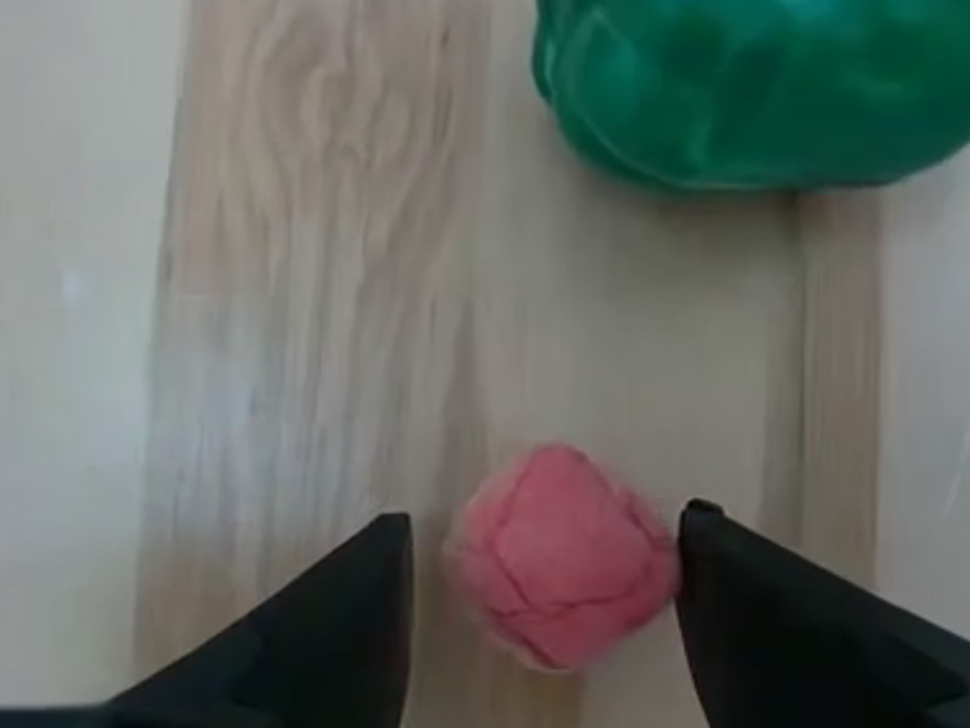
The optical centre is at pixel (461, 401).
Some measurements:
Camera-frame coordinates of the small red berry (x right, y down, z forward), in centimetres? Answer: (1.2, 1.8, 9.7)
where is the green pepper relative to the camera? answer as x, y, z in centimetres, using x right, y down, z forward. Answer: (3.2, -3.5, 8.3)
